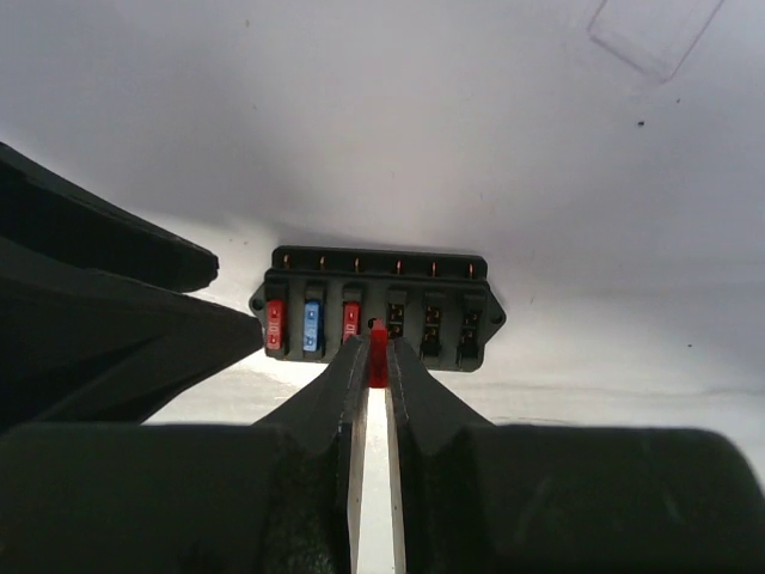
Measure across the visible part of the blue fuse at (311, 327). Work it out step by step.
Physical size ≈ 2.0 cm
Edges: (311, 351), (313, 302)
Apparent size = √((313 - 311)² + (351 - 302)²) = 49 px
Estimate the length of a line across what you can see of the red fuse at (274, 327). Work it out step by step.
Physical size ≈ 2.0 cm
Edges: (274, 349), (276, 299)
Apparent size = √((276 - 274)² + (349 - 299)²) = 50 px
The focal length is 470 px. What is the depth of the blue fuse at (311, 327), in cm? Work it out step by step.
Depth = focal length · physical size / apparent size = 470 · 2.0 / 49 = 19.2 cm
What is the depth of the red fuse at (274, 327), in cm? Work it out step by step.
Depth = focal length · physical size / apparent size = 470 · 2.0 / 50 = 18.8 cm
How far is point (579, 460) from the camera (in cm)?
3.3
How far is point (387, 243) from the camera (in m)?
0.208
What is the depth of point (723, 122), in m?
0.192
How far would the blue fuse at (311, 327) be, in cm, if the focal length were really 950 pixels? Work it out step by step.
Depth = focal length · physical size / apparent size = 950 · 2.0 / 49 = 38.8 cm
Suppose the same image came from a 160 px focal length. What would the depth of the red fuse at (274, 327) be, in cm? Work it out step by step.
Depth = focal length · physical size / apparent size = 160 · 2.0 / 50 = 6.4 cm
